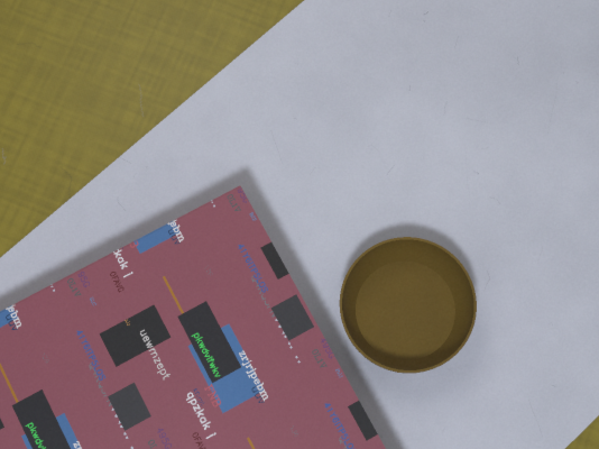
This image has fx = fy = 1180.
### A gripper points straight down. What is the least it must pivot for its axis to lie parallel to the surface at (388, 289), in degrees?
90

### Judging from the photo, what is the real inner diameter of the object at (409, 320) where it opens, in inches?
2.2

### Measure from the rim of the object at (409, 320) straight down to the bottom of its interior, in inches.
0.6

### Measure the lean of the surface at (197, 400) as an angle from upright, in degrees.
90

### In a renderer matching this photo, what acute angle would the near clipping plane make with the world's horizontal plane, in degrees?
14

